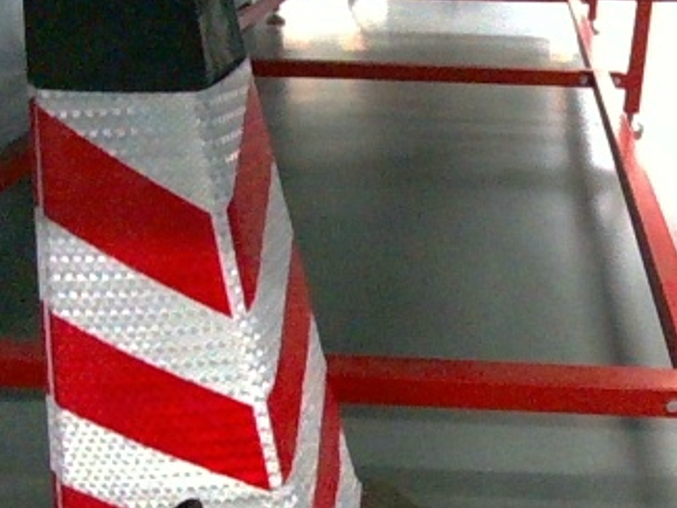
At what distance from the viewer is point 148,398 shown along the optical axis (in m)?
0.541

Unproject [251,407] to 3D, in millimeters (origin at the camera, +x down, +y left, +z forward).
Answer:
(98, 54, 537)

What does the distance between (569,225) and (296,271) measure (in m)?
0.955

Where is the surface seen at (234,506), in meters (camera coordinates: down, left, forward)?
(0.170, 0.069, 0.563)

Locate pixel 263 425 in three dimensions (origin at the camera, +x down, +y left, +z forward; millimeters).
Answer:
(111, 47, 542)

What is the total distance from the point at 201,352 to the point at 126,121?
14.1cm

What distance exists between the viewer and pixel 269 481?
1.823 ft

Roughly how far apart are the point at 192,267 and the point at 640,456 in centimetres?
61.3

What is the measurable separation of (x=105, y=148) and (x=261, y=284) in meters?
0.121

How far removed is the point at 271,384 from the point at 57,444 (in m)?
0.145

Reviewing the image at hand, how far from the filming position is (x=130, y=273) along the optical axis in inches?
20.22

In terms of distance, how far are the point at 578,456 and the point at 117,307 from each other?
23.06 inches

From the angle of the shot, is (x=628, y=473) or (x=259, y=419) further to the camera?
(x=628, y=473)

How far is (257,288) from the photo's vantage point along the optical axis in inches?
21.01

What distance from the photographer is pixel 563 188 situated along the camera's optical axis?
5.368 ft

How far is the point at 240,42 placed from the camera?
536 millimetres

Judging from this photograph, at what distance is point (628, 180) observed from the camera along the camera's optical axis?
4.137 feet

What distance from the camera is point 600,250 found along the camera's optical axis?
1.357 m

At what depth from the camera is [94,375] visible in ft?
1.771
